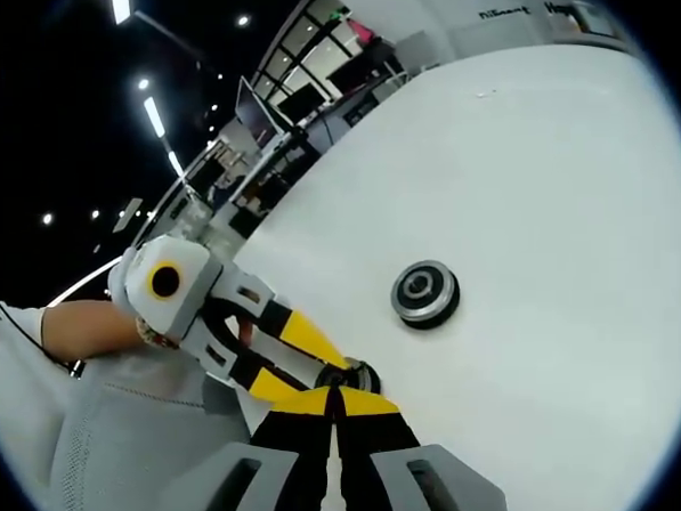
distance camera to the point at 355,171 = 39.8 cm
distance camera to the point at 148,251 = 13.1 cm
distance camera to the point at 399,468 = 4.2 cm
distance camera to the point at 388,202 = 26.4 cm
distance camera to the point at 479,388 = 9.4 cm
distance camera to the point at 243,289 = 16.9 cm
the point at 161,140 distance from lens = 293.5 cm
